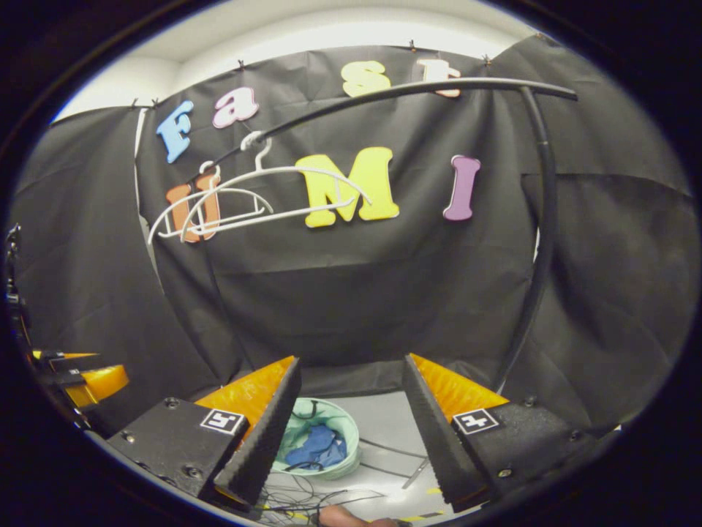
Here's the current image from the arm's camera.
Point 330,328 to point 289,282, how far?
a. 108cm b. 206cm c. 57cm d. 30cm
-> d
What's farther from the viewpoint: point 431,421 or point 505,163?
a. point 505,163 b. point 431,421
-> a
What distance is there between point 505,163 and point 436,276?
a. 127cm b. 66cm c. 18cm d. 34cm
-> b
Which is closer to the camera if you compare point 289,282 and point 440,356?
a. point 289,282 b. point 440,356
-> a
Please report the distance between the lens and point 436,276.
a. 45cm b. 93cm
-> b
